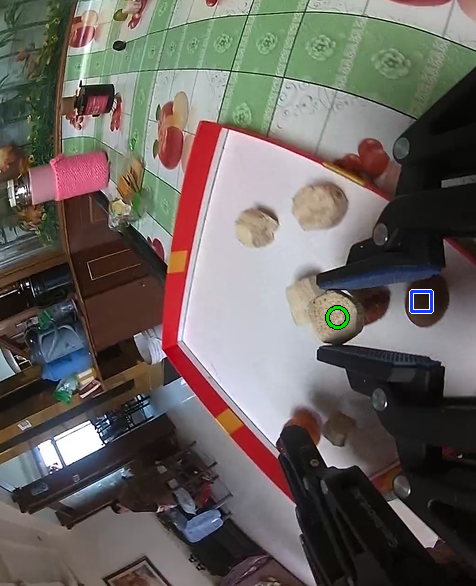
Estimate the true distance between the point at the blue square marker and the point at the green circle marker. 4.9 cm
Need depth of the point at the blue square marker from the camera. 11.9 cm
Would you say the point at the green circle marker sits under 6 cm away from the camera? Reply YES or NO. NO
